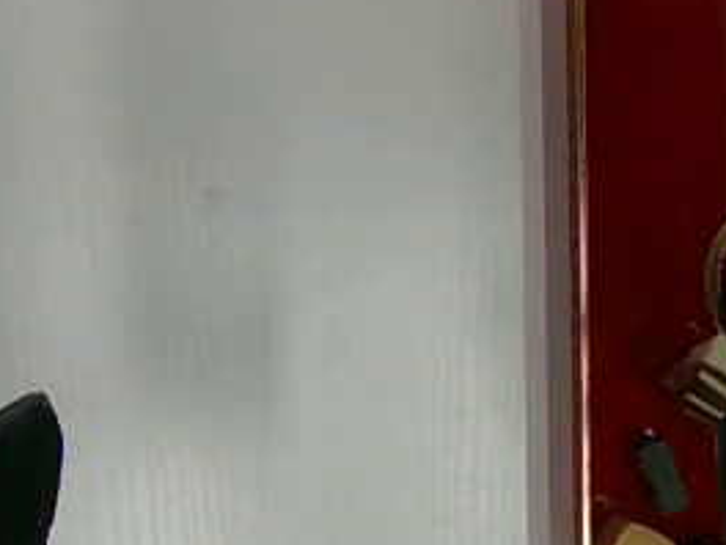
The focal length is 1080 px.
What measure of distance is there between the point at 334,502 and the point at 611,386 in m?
0.10

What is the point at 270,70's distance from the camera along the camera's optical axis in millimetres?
323

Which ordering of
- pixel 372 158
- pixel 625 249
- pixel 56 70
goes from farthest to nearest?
1. pixel 625 249
2. pixel 372 158
3. pixel 56 70

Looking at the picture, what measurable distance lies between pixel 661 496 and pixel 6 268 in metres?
0.22

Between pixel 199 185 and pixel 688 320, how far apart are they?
0.560ft

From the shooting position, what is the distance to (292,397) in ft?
1.07

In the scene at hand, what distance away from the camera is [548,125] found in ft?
1.15

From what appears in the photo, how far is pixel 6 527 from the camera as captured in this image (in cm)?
13.2

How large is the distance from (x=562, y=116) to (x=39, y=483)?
247 mm

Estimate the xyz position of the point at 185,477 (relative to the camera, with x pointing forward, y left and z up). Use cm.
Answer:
(31.7, 5.2, -6.0)

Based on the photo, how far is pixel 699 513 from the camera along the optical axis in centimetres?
36.4

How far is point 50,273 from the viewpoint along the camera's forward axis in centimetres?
30.5

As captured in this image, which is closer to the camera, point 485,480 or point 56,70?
point 56,70

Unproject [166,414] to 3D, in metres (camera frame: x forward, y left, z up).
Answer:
(0.315, 0.057, -0.041)

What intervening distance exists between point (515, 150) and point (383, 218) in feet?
0.16

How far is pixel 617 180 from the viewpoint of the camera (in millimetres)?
355

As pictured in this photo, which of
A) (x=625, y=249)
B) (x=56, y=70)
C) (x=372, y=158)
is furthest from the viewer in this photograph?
(x=625, y=249)

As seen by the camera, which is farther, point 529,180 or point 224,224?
point 529,180

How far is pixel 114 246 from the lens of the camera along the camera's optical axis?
31.0cm

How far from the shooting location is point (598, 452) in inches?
13.89

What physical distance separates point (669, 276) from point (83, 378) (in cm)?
19.2

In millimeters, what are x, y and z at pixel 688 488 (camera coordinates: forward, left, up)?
(363, -112, -74)

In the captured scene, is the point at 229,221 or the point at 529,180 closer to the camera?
the point at 229,221
